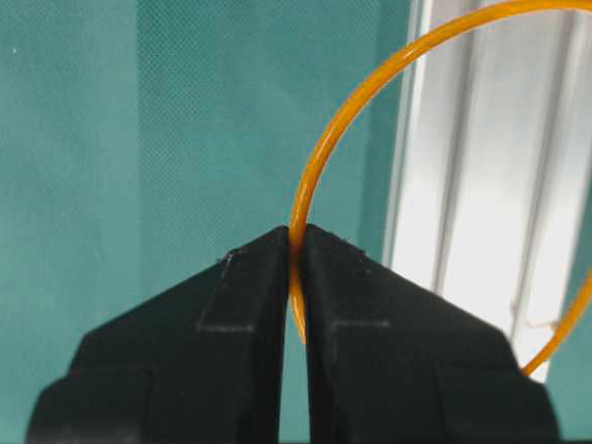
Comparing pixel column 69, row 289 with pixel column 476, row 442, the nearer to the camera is pixel column 476, row 442.
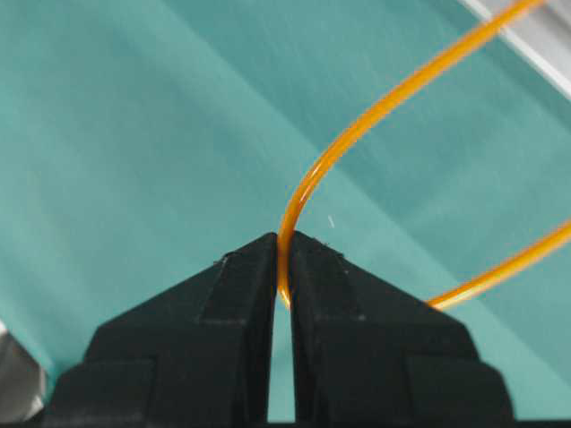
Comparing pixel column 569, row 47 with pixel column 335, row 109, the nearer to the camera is pixel column 569, row 47.
